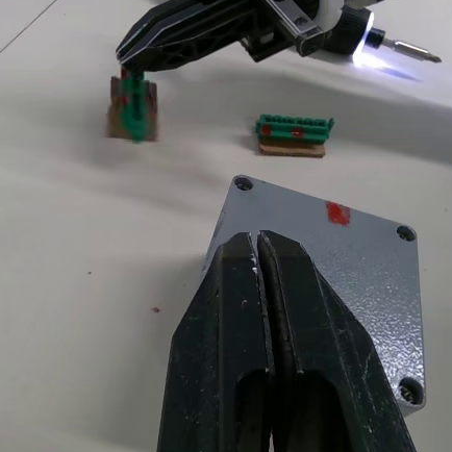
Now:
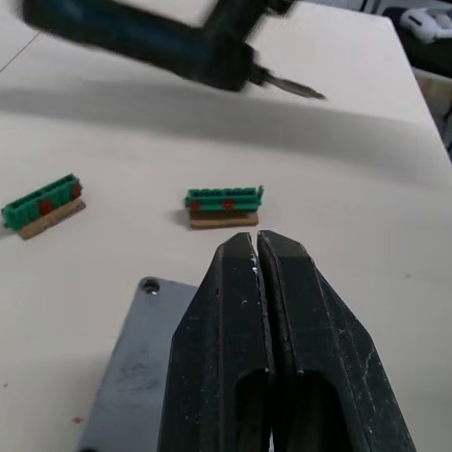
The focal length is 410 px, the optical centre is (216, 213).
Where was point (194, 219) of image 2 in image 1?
[263, 144]
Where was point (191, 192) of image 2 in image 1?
[263, 116]
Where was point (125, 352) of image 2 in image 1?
[224, 238]
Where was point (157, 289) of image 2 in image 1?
[250, 187]
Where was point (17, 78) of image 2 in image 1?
out of view
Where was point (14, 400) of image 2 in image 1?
[96, 286]
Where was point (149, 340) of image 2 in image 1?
[246, 230]
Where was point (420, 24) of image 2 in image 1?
out of view
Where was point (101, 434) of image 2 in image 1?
hidden
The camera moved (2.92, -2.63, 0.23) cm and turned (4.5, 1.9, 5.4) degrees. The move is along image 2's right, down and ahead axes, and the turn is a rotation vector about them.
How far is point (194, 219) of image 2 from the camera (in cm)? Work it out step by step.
In image 1: (263, 144)
Lens distortion: small
Corrected for the turn = (263, 144) rotated by (-4.5, -1.9, -5.4) degrees = (244, 173)
Shift in x = 244 - 194 = 50 px
Pixels from centre = 244 - 216 = 28 px
Depth = (focal length × move right - pixels from centre × move ahead) / shift = (410 × 2.92 - 28 × 0.23) / 50 = (1197.2 - 6.44) / 50 = 1190.76 / 50 = 23.8 cm
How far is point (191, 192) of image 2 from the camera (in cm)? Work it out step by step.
In image 1: (263, 116)
Lens distortion: small
Corrected for the turn = (263, 116) rotated by (-4.5, -1.9, -5.4) degrees = (241, 146)
Shift in x = 241 - 191 = 50 px
Pixels from centre = 241 - 216 = 25 px
Depth = (focal length × move right - pixels from centre × move ahead) / shift = (410 × 2.92 - 25 × 0.23) / 50 = (1197.2 - 5.75) / 50 = 1191.45 / 50 = 23.8 cm
